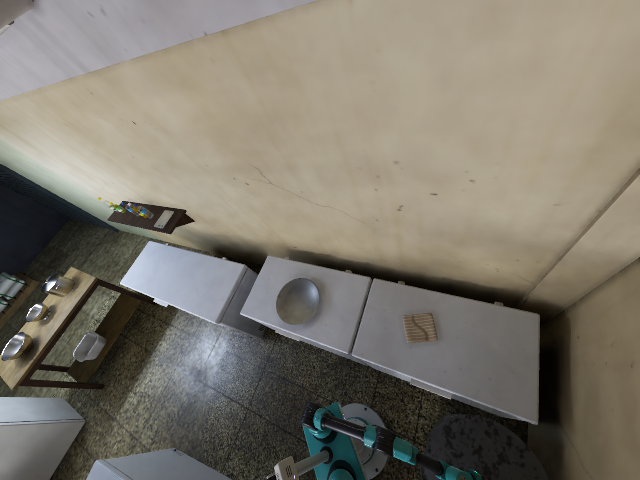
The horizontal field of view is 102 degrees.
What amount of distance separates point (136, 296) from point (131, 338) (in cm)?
65.4

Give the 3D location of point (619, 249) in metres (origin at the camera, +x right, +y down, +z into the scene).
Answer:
(1.267, 0.040, 1.104)

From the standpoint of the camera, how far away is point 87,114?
1749 mm

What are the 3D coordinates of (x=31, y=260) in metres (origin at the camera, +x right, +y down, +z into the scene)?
(-6.681, 0.475, 6.042)

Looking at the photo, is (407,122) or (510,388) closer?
(407,122)

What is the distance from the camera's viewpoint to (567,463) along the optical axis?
4.560ft

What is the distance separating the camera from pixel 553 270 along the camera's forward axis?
1390 millimetres

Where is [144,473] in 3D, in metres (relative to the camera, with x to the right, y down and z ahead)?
(-1.447, 1.925, 2.151)

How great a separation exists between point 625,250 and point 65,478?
215.20 inches

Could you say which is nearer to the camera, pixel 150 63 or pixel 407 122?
pixel 407 122

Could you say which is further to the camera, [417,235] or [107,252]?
[107,252]

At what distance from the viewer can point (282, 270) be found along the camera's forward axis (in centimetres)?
247.4

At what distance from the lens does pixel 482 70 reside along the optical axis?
745 mm

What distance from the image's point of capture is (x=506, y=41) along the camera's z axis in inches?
26.46

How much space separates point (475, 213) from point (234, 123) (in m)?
1.270

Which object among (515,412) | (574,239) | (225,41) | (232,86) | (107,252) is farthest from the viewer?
(107,252)

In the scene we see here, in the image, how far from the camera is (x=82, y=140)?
214.7 cm

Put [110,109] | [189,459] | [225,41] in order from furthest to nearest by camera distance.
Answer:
[189,459] → [110,109] → [225,41]

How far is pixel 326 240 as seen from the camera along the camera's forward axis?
2.170m

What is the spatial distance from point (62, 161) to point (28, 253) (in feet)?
16.954

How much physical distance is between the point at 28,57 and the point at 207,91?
3.358 feet

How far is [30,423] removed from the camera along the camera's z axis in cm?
287.0

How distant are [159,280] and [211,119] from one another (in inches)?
92.15
